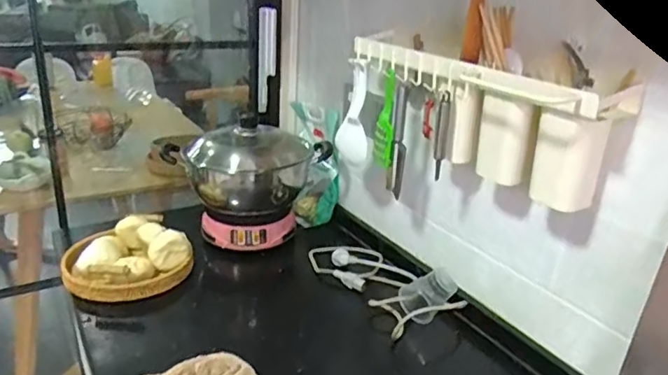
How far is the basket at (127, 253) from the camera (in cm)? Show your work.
Endpoints: (70, 293), (185, 233)
Real span ≈ 23.8 cm
Span in the image = √((185 - 70)² + (293 - 233)²) = 130 px
Focal length ≈ 550 px
Distance from the camera = focal length × real span / span in the image = 550 × 23.8 / 130 = 100.7 cm
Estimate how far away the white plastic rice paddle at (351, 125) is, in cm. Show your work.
Endpoints: (351, 59), (351, 164)
Real span ≈ 18.8 cm
Span in the image = 164 - 59 = 105 px
Distance from the camera = focal length × real span / span in the image = 550 × 18.8 / 105 = 98.5 cm
